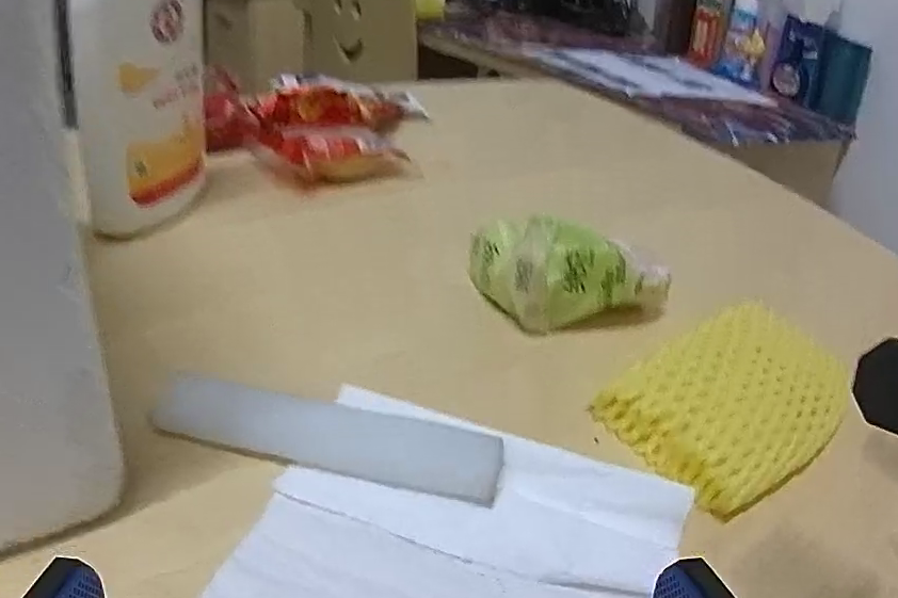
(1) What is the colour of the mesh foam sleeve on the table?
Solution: The mesh foam sleeve is yellow.
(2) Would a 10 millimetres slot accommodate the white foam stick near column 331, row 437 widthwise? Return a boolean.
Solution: False
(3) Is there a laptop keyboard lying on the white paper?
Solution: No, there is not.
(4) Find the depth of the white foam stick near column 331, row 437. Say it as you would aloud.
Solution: One hundred ninety-two millimetres.
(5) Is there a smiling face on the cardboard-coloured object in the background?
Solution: Yes, a smiling face is visible on the cardboard-coloured object.
